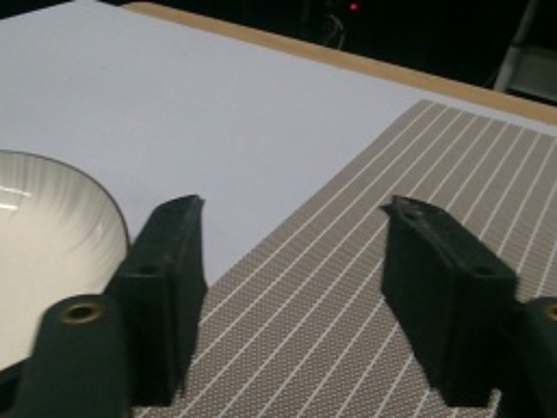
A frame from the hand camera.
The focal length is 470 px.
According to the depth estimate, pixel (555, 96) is 149.9 centimetres from the camera.
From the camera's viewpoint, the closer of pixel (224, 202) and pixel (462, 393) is pixel (462, 393).
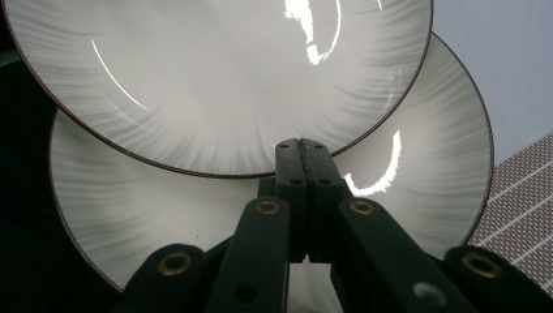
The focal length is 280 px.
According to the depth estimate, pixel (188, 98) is 15.0 centimetres from the camera.
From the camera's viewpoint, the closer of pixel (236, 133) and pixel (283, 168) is pixel (283, 168).
